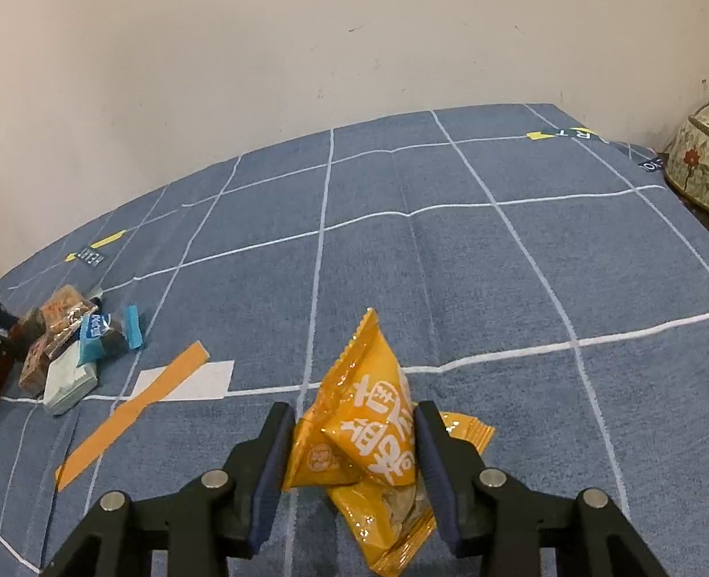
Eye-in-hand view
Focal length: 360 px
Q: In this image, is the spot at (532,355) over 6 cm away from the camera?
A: Yes
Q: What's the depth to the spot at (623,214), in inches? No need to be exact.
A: 7 in
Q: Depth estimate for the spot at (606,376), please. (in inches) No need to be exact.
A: 5 in
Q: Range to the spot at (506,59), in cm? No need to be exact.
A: 35 cm
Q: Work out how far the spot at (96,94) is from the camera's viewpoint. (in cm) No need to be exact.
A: 35 cm
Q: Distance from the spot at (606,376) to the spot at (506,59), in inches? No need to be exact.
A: 16 in
